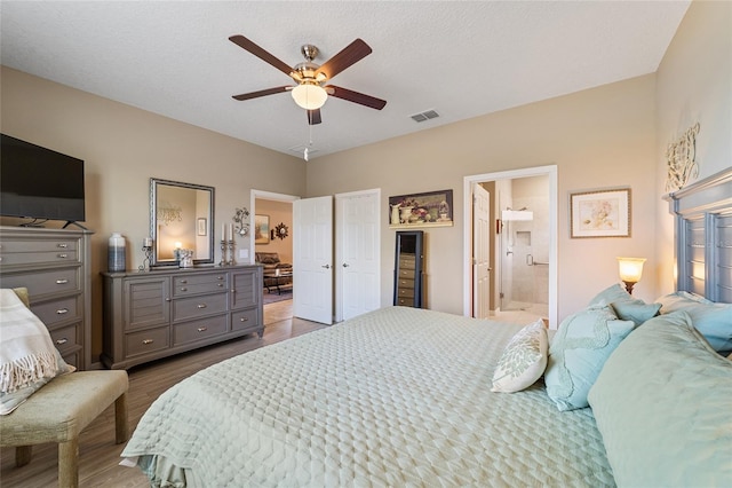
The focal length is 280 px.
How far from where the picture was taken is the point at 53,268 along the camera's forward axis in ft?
7.23

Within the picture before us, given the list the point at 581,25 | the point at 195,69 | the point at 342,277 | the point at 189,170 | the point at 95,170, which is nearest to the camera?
the point at 581,25

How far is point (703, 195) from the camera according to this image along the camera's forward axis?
4.91 ft

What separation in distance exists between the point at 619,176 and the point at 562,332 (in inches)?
92.5

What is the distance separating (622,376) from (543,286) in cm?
569

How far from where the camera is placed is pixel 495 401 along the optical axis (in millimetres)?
1104

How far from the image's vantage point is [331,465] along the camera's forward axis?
2.55 ft

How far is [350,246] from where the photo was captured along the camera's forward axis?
4582 millimetres

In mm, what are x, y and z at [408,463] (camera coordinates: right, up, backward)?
(120, -612, -791)

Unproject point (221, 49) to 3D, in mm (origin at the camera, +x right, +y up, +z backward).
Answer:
(-1122, 1504, -2195)

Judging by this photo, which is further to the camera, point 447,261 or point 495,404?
point 447,261

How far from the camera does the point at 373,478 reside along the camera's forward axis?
0.73 metres

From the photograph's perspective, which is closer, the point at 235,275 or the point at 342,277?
the point at 235,275

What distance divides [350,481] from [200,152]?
4.07 metres

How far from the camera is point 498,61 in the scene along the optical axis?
2338 mm

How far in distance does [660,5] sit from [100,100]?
15.5 ft

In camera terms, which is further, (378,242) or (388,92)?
(378,242)

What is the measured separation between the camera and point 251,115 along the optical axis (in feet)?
10.9

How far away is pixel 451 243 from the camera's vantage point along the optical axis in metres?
3.65

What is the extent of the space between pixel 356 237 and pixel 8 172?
3.51 m

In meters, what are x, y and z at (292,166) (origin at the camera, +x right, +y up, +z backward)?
(-1.27, 1.33, -4.88)

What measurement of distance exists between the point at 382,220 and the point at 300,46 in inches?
98.4

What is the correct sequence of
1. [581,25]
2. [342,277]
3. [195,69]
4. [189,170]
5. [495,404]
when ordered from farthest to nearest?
[342,277]
[189,170]
[195,69]
[581,25]
[495,404]
